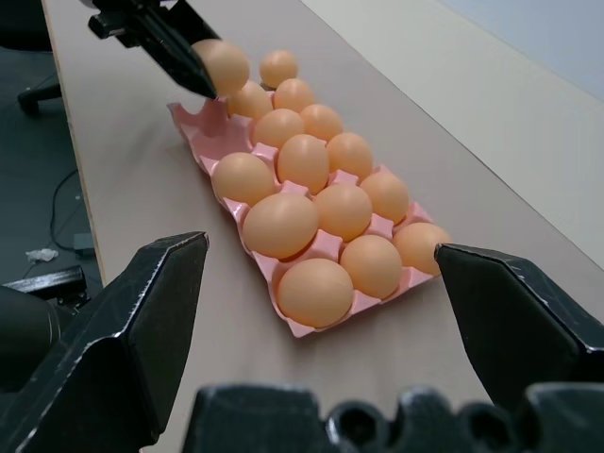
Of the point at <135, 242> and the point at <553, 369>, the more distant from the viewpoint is the point at <135, 242>.
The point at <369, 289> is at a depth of 8.6in.
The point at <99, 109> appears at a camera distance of 13.3in.
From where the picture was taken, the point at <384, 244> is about 9.0in away.
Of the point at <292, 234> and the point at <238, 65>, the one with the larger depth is the point at <238, 65>.
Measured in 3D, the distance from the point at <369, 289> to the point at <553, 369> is 6.2in.
